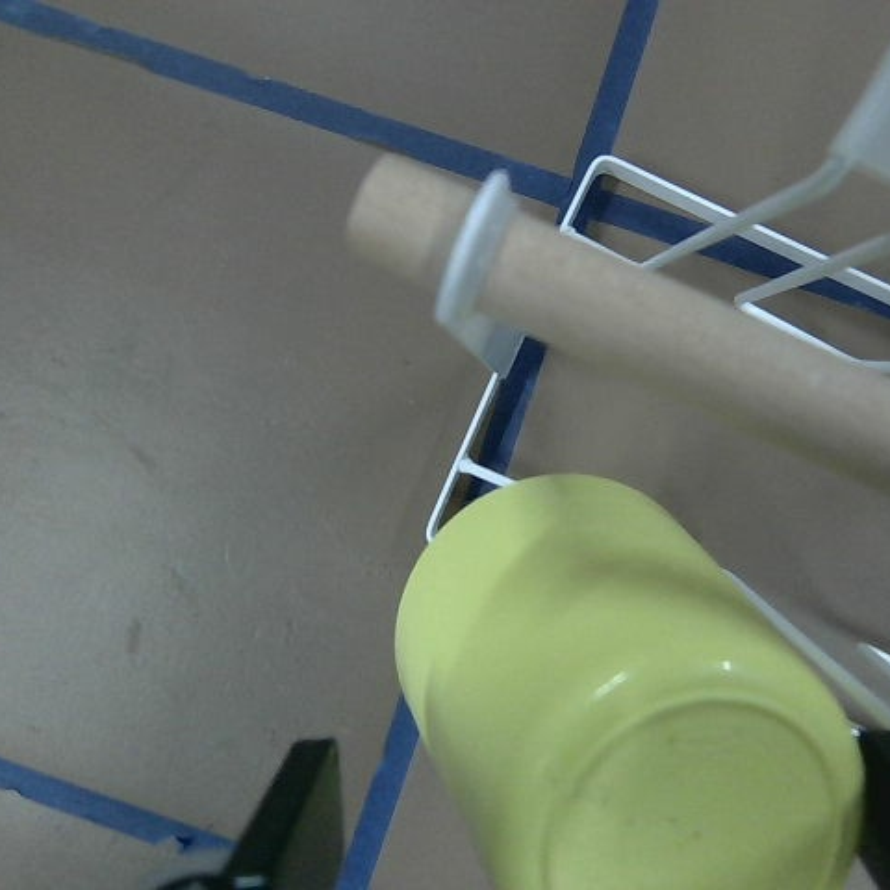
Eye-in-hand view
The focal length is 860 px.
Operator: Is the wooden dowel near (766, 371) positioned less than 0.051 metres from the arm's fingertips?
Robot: No.
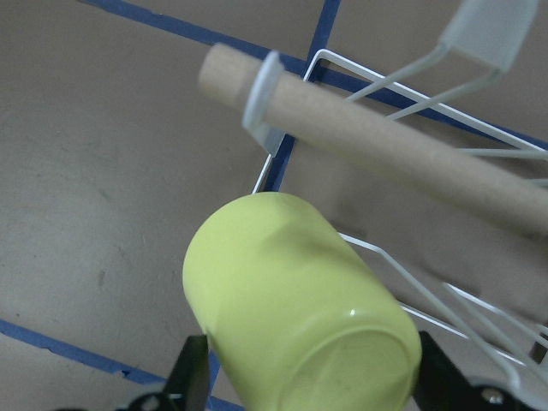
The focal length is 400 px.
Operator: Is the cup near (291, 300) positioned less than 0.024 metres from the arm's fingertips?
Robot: No.
